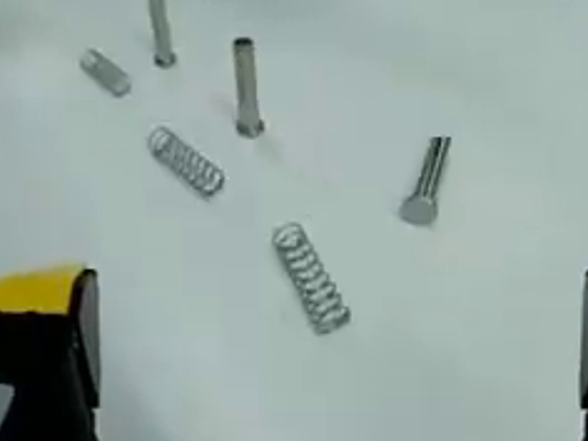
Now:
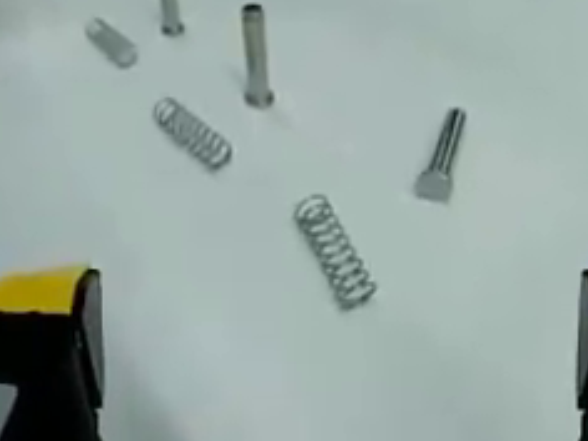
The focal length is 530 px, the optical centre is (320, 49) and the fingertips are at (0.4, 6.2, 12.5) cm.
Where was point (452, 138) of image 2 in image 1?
[436, 163]
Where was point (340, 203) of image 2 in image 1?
[315, 230]
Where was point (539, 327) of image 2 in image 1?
[524, 346]
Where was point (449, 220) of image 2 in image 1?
[433, 243]
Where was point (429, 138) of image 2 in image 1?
[415, 164]
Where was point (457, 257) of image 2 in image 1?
[442, 279]
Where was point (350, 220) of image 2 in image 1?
[324, 247]
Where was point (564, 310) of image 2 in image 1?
[559, 321]
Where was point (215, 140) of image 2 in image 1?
[208, 169]
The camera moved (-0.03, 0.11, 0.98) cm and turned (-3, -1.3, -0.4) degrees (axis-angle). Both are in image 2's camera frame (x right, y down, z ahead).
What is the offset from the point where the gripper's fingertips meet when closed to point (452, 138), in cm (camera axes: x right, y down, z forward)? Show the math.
In image 1: (436, 163)
Lens distortion: small
Without the rotation = (436, 163) rotated by (3, 1.3, 0.4) degrees = (447, 136)
Shift in x = 447 - 452 = -5 px, too small to triangulate
Depth by eye ≈ 25.7 cm
Right of the camera ≈ 6.6 cm
Down from the camera ≈ 4.4 cm
From the fingertips = (right, down, depth) - fingertips = (6.6, 4.4, 25.7) - (0.4, 6.2, 12.5) = (6.2, -1.8, 13.2) cm
Is that point where the fingertips would close? no
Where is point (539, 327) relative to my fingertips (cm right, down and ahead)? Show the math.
In image 1: (524, 346)
Lens distortion: too large to triangulate
Depth by eye ≈ 17.2 cm
Right of the camera ≈ 8.5 cm
Down from the camera ≈ 10.8 cm
From the fingertips = (right, down, depth) - fingertips = (8.5, 10.8, 17.2) - (0.4, 6.2, 12.5) = (8.1, 4.6, 4.7) cm
Is that point where the fingertips would close? no
